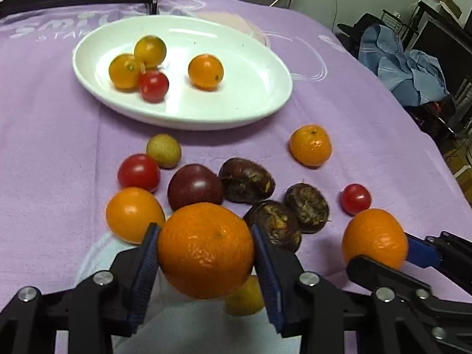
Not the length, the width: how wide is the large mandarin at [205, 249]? 4.1 cm
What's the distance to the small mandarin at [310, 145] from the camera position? 23.2 cm
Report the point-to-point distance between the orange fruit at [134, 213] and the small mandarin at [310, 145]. 17.0 cm
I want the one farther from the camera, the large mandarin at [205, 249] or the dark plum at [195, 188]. the dark plum
